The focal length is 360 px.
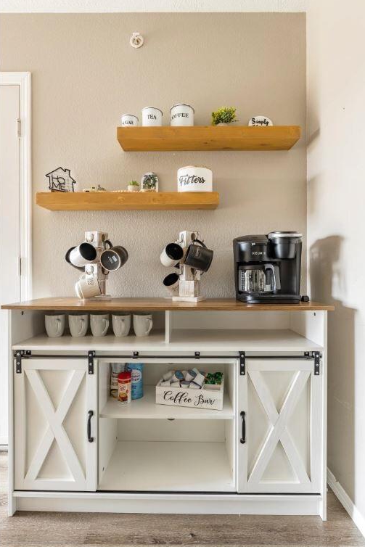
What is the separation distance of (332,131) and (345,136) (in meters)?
0.14

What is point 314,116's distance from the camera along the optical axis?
7.05 feet

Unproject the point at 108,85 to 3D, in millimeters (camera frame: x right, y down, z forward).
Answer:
(-464, -1174, 2251)

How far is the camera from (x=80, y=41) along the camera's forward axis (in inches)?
88.4

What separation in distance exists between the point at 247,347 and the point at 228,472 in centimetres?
69

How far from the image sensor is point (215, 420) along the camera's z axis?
2169 millimetres

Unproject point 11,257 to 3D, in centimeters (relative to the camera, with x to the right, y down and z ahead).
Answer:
(-108, -10, 228)

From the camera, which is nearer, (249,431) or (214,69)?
(249,431)

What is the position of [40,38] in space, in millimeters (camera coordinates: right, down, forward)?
(-891, -1471, 2252)

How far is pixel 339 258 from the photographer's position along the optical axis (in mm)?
1866

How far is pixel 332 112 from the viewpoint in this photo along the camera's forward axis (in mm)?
1936

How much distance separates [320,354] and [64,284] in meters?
1.54

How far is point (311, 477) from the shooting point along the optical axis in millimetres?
1704

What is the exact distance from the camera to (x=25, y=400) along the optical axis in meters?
1.75

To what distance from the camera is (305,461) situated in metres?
1.72

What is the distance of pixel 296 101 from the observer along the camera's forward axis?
2.25 metres

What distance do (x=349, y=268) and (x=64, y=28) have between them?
7.28 ft

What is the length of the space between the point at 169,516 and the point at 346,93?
2.26 m

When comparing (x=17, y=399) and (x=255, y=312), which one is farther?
(x=255, y=312)

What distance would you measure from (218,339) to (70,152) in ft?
4.82

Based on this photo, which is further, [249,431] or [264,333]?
[264,333]
